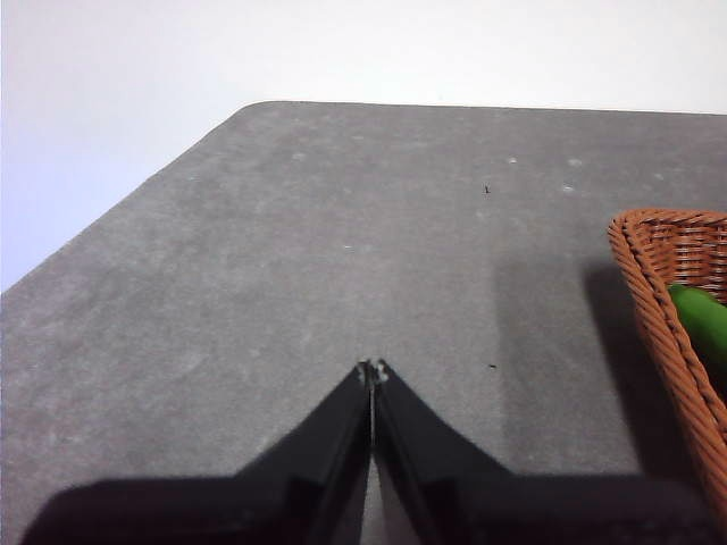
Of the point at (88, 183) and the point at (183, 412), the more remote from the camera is the point at (88, 183).
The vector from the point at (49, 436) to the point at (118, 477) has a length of 5.1 centimeters.
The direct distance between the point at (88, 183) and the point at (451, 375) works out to 78.1 centimeters.
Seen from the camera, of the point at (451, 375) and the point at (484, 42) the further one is the point at (484, 42).
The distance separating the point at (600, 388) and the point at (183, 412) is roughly 22.3 centimeters.
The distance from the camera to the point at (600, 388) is 28.2 centimeters.
